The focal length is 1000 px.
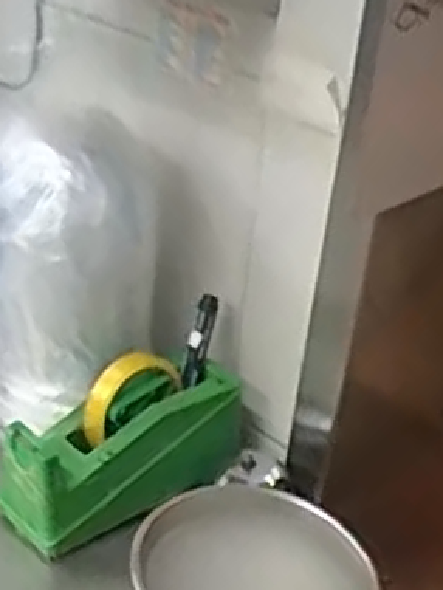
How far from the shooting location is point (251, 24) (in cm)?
78.3

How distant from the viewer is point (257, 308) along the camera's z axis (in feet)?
2.929

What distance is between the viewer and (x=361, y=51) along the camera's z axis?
708 mm

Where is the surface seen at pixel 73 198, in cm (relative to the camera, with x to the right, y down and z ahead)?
(-11.4, -7.3, 78.4)

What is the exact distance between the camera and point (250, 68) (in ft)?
2.614

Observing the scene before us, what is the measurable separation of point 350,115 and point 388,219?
2.99 inches

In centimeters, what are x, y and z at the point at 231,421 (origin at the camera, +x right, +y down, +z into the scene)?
(0.9, 10.6, 83.4)

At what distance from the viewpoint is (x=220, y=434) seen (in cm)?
83.1

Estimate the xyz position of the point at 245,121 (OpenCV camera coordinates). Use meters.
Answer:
(0.018, -0.134, 0.821)

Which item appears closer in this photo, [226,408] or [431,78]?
[431,78]

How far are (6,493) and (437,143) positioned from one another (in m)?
0.413

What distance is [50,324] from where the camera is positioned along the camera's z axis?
0.817 metres

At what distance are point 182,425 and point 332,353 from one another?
13.3 cm

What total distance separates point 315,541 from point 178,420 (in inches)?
6.71

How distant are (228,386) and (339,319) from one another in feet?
0.380

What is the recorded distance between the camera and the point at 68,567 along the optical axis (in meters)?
0.810

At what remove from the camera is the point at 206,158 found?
86.6 cm

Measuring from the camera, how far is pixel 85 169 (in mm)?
779

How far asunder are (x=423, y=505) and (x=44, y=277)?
0.397 meters
